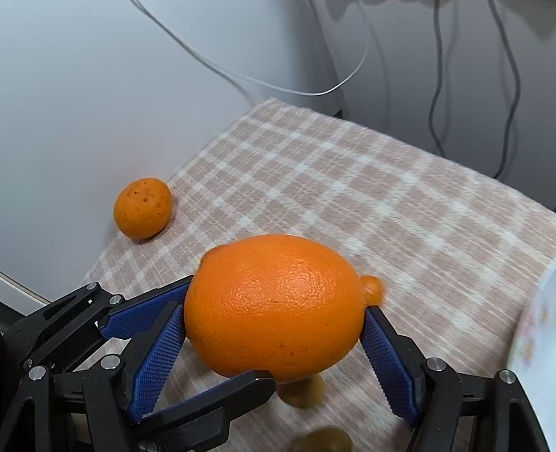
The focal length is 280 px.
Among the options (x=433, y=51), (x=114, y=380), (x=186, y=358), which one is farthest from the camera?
(x=433, y=51)

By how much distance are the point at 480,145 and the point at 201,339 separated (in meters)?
0.444

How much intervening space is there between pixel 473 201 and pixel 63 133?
0.417 meters

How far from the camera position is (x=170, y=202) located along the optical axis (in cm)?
29.5

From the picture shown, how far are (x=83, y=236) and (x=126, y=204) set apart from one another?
113mm

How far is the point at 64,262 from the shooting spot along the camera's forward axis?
0.296 meters

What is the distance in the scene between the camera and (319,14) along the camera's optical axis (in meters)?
0.357

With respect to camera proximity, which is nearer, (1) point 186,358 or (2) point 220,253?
(2) point 220,253

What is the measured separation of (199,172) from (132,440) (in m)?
0.316

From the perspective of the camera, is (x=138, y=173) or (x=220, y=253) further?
(x=138, y=173)

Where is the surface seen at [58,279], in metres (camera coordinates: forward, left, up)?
(0.296, 0.316, -0.075)

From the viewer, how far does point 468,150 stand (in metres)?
0.353

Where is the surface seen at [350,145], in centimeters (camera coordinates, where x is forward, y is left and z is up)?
(25.9, -7.2, 8.0)

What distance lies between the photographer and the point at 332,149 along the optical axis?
26.5cm

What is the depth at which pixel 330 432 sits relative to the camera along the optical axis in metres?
0.121

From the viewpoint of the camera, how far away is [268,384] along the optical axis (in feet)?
0.262

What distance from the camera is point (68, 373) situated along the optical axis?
0.196ft

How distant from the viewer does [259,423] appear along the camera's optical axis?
0.143m

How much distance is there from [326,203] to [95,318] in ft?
0.621

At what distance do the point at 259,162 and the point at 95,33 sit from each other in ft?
0.839

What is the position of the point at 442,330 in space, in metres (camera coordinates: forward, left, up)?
(0.140, -0.103, -0.064)

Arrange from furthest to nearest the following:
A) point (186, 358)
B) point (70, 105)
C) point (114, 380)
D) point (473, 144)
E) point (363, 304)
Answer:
point (473, 144)
point (70, 105)
point (186, 358)
point (363, 304)
point (114, 380)

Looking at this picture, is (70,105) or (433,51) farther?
(433,51)
